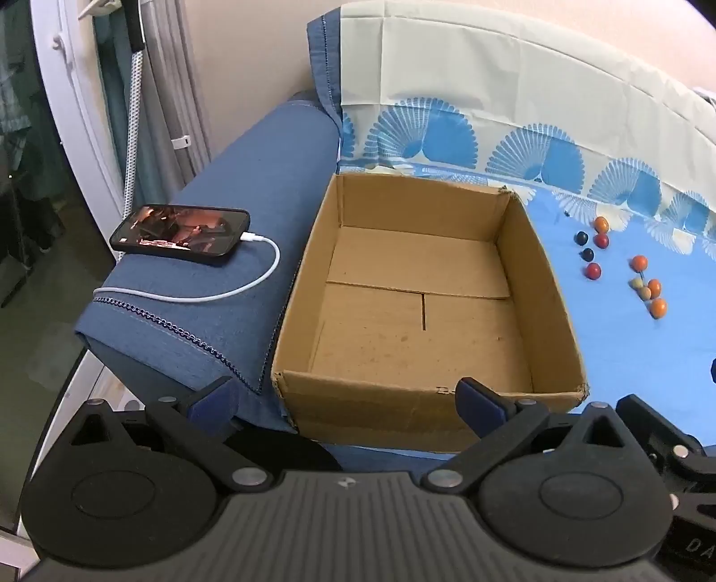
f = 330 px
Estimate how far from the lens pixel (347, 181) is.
481 mm
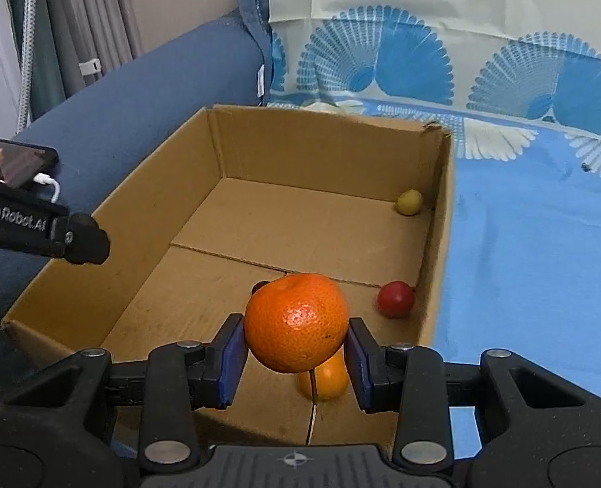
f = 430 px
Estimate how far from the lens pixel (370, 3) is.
610 mm
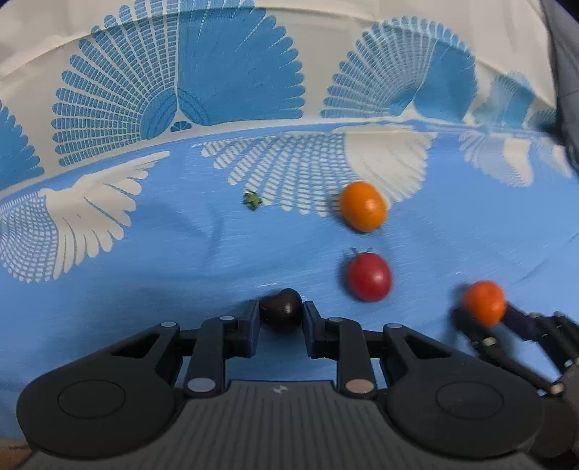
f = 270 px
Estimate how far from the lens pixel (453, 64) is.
255 mm
